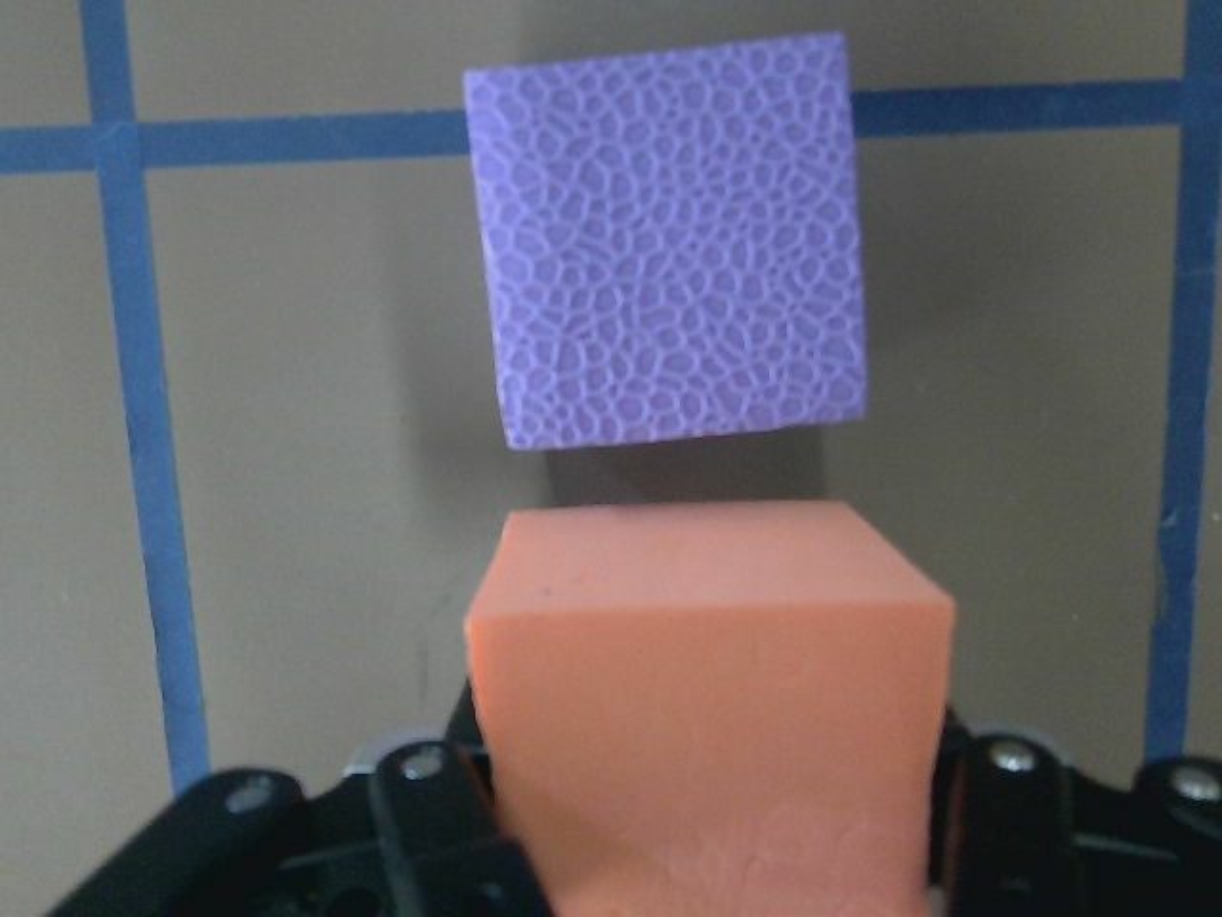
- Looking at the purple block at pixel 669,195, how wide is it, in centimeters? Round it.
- 6 cm
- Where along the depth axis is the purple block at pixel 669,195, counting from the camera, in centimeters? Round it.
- 14 cm
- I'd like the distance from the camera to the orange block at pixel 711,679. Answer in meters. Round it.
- 0.12 m
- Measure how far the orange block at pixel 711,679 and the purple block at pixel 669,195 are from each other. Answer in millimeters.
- 72 mm
